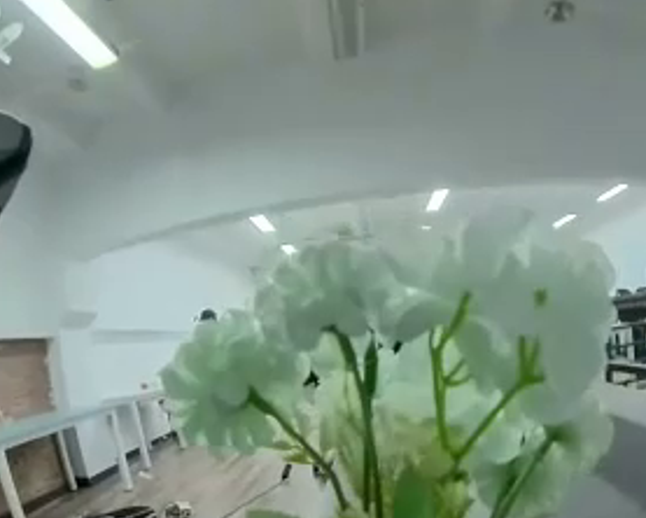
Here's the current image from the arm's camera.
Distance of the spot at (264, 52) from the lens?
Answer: 10.0 ft
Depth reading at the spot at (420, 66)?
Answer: 9.9 ft
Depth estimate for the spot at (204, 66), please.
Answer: 10.1 ft
